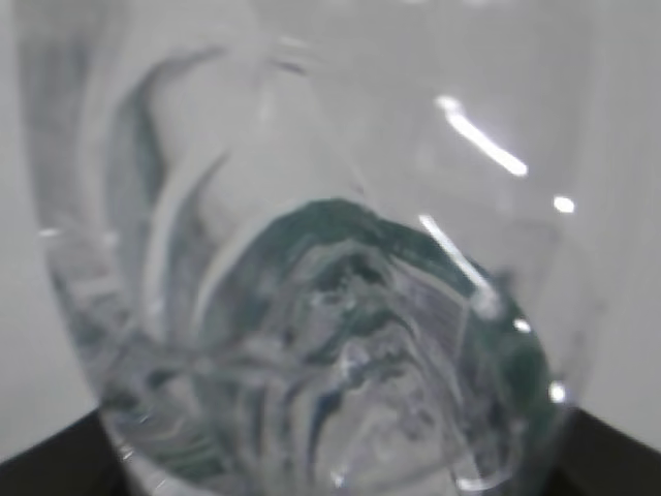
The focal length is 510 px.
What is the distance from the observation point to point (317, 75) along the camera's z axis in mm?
326

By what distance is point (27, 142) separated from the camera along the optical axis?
292 mm

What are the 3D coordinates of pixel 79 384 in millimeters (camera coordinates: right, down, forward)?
(-138, 84, 278)

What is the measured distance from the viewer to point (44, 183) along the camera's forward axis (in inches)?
11.39

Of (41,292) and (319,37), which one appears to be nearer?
(41,292)

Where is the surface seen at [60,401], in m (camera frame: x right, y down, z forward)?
(-0.141, 0.089, 0.265)

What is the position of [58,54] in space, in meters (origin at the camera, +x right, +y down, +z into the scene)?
(-0.166, -0.106, 0.309)

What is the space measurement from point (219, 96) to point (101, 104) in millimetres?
70

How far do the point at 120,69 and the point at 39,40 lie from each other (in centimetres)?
5.0

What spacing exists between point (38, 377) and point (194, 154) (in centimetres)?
14.3

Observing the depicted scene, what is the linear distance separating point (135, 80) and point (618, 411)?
37.1 centimetres

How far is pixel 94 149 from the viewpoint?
0.303 meters

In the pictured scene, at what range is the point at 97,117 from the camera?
1.008ft

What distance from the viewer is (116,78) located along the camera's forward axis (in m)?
0.311

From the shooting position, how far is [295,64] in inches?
12.85

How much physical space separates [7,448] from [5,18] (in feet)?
0.794

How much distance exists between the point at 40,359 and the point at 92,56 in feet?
0.590

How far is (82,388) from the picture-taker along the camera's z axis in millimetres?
279

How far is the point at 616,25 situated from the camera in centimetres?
36.0
